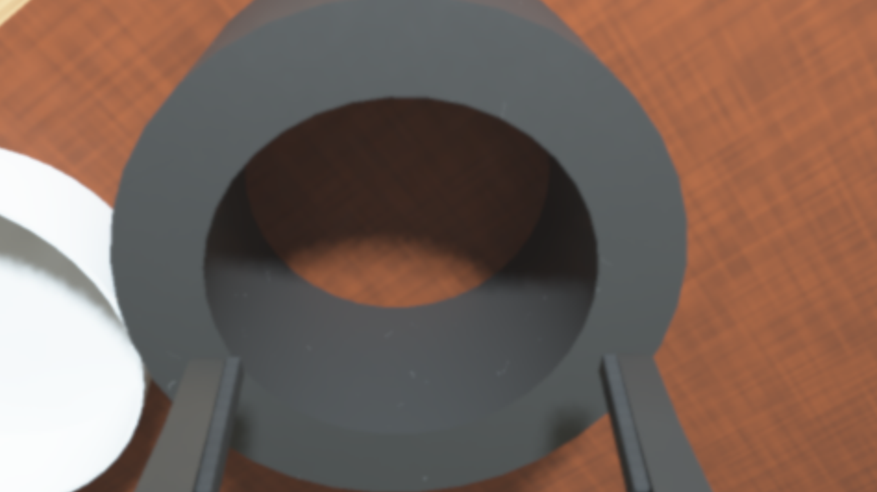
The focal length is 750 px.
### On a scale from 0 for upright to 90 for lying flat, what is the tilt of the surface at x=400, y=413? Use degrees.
approx. 0 deg

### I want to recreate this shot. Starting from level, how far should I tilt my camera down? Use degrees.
approx. 60 deg

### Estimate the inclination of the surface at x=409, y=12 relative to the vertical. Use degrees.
approx. 90 deg

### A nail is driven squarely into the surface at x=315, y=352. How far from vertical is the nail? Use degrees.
approx. 90 deg

